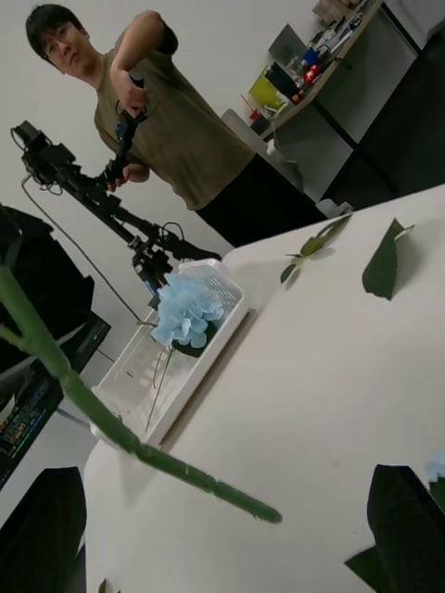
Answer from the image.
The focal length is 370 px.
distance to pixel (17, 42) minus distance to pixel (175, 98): 85.4 cm
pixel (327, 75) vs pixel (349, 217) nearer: pixel (349, 217)
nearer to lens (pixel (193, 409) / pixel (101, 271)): pixel (193, 409)
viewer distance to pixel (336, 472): 32.2 cm
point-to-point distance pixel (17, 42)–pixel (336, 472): 264.8 cm
